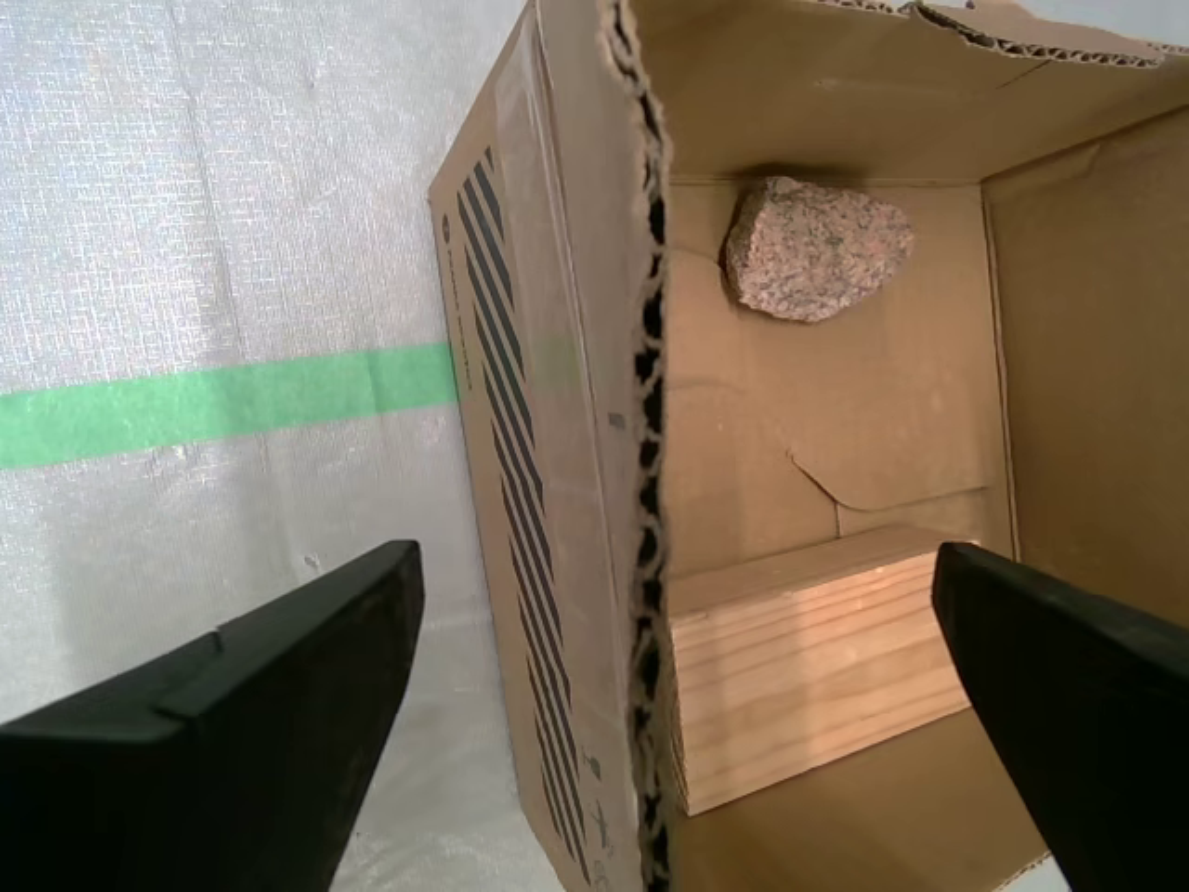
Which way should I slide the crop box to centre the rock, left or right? right
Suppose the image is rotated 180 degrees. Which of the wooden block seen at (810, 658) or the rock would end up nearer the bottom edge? the rock
